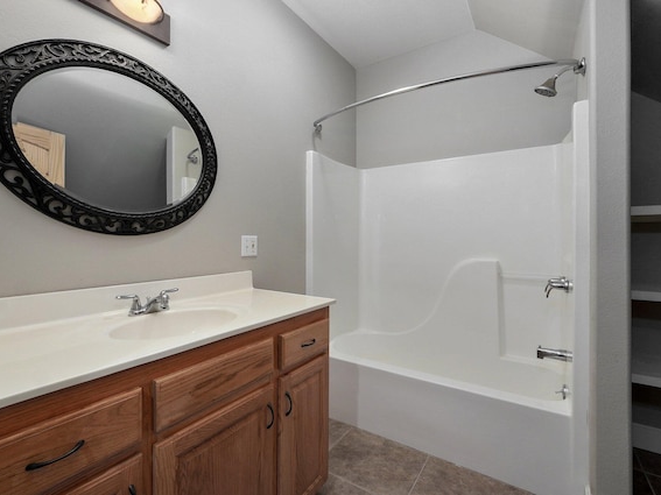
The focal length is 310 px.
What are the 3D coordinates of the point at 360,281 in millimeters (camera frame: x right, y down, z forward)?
(257, 296, 2707)

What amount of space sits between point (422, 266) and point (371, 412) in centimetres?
116

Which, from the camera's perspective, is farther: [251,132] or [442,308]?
[442,308]

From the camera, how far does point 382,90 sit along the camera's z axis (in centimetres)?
272

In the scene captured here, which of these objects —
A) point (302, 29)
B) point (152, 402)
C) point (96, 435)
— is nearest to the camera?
point (96, 435)

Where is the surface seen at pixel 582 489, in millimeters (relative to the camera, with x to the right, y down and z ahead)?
(1062, 1028, 1365)

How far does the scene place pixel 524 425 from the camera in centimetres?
146

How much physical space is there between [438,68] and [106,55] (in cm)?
229

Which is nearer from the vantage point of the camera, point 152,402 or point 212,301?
point 152,402

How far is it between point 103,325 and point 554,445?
6.24ft

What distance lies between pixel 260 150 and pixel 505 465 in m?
2.06

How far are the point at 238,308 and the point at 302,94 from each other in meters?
1.59

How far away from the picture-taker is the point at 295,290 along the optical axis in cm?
206

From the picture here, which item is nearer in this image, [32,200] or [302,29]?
[32,200]

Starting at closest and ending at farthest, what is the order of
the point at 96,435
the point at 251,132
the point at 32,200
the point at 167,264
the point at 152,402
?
1. the point at 96,435
2. the point at 152,402
3. the point at 32,200
4. the point at 167,264
5. the point at 251,132

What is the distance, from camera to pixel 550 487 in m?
1.43

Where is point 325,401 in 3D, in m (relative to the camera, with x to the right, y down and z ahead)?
(-0.02, 0.68, 1.36)

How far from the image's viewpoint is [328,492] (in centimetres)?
144

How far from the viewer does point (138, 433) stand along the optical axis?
27.8 inches

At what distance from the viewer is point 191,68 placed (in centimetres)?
143

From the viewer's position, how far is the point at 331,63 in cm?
245

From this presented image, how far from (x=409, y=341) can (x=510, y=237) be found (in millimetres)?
1061

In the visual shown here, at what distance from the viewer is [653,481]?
156cm
